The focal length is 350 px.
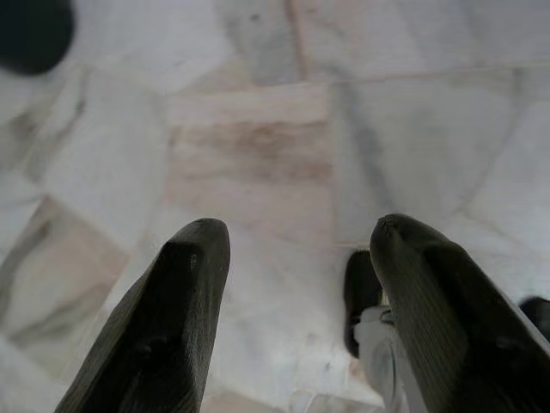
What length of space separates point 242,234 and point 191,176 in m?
0.17

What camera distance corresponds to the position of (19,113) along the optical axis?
852 mm

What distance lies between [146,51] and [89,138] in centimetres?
24.9

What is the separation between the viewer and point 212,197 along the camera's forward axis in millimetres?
727

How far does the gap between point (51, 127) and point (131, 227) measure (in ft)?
1.09

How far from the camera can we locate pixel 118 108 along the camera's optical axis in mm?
822

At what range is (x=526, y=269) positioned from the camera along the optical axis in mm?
645

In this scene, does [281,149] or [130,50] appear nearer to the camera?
[281,149]

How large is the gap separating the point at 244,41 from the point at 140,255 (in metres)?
0.52

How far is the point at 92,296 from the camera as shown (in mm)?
805

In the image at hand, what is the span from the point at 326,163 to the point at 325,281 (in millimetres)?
234

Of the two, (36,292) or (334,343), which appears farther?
(36,292)

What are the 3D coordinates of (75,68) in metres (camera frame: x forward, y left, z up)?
(0.847, 0.501, 0.343)

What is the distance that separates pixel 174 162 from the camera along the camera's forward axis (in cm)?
76.2

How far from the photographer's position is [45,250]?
82.7 centimetres

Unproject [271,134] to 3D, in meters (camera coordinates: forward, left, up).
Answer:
(0.715, 0.015, 0.149)

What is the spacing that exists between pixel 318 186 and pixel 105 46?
24.95 inches

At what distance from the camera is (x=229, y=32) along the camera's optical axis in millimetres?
773

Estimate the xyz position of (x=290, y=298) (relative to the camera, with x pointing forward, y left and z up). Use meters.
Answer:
(0.697, -0.025, -0.182)

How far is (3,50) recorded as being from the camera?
0.79 m
